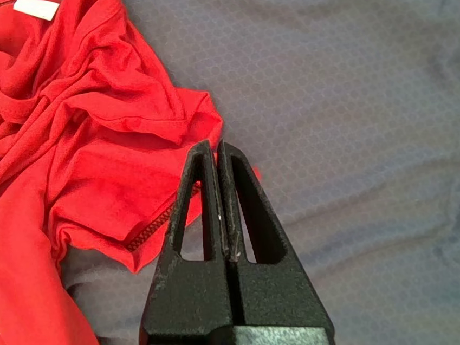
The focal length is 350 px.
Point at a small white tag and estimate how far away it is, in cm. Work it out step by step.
Pixel: (36, 8)
Endpoints: (16, 0), (55, 12)
Size in the image = √((55 − 16)² + (12 − 0)²) = 41 px
True size ≈ 3.1 cm
Distance from the camera = focal length × true size ÷ size in the image = 350 × 3.1 ÷ 41 = 26.5 cm
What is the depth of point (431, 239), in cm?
25.0
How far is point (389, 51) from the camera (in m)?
0.26
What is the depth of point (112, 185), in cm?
25.4
